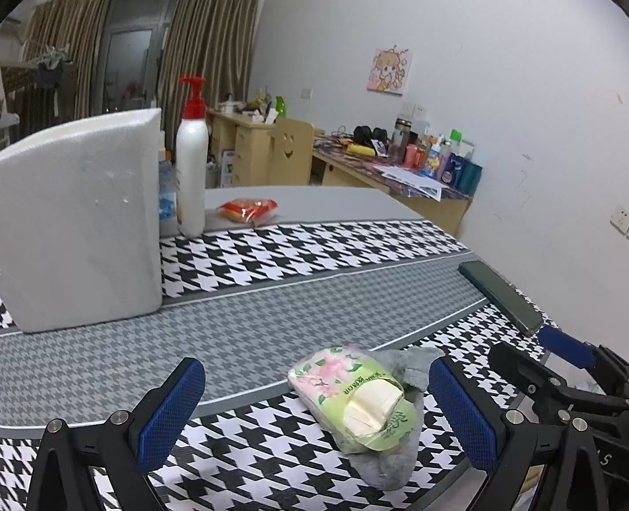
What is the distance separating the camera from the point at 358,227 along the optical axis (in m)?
0.435

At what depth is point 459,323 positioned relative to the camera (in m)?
0.276

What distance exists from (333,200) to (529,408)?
1.541ft

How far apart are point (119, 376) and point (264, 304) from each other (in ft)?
0.478

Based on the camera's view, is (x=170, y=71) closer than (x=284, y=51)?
No

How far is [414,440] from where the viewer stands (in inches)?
5.49

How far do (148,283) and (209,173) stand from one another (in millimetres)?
2349

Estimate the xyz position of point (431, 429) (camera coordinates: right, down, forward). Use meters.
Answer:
(0.089, 0.129, 0.160)

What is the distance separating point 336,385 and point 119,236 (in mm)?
180

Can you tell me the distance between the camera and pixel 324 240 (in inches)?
14.71

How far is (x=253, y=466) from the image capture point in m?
0.122

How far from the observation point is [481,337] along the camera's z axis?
0.261 meters

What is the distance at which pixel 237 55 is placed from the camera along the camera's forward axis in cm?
277.9

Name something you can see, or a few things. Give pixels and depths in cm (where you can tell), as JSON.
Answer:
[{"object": "green tissue pack", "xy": [354, 403], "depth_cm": 14.4}, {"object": "houndstooth cloth", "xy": [297, 255], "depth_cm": 32.9}, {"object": "dark phone", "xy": [502, 295], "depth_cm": 32.8}, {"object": "white pump bottle", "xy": [191, 167], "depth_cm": 27.3}, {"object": "white foam box", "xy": [67, 224]}, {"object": "grey sock", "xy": [396, 463], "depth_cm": 11.5}]

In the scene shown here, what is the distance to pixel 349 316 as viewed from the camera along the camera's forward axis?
25.4cm

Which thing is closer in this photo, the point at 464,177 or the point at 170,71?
the point at 464,177

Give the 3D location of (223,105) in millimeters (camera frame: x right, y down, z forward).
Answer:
(-934, -1570, 2403)

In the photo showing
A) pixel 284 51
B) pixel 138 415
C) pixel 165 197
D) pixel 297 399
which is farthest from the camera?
pixel 284 51
